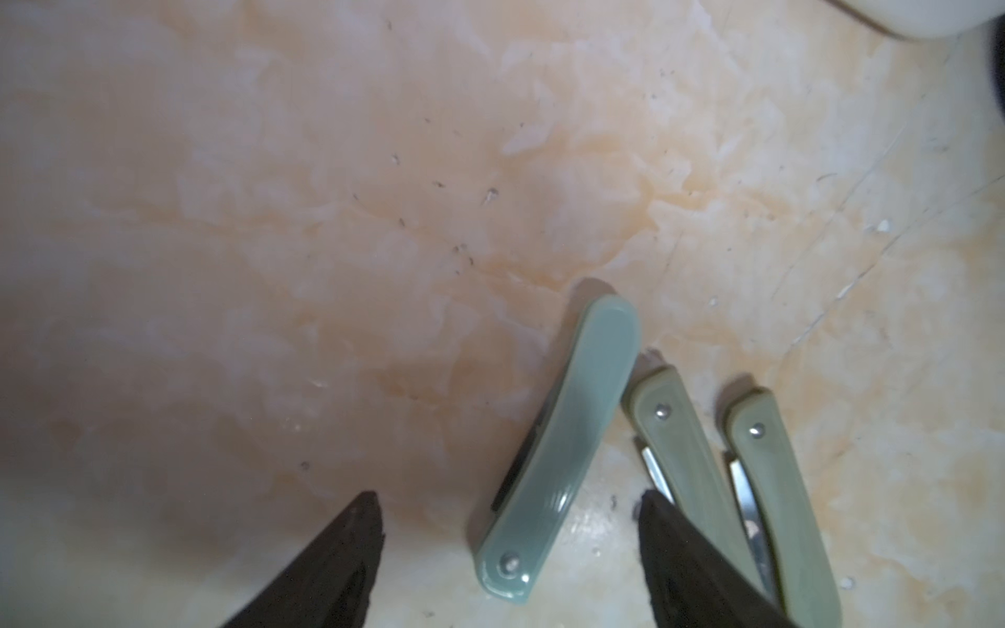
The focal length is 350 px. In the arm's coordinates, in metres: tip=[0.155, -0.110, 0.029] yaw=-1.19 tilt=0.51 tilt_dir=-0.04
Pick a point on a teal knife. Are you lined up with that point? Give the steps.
Teal knife: at (559, 446)
Spot straight below the gripper: (491, 468)
Gap right in the image ~ 0.021 m
Gap up in the image ~ 0.009 m
Image right, in the arm's axes = (cos(yaw), sin(yaw)) = (cos(-1.19), sin(-1.19)) = (0.372, -0.928)
Image up, in the arm's axes = (-sin(yaw), cos(yaw)) = (0.928, 0.372)
Move = gap right * image right + gap up * image up = 0.021 * (0.372, -0.928) + 0.009 * (0.928, 0.372) = (0.016, -0.016) m
New position = tip + move = (0.155, -0.110) + (0.016, -0.016) = (0.171, -0.126) m
Distance to move = sqrt(0.016**2 + (-0.016)**2) = 0.023 m
Lined up (within 0.02 m)? 0.023 >= 0.02, so no
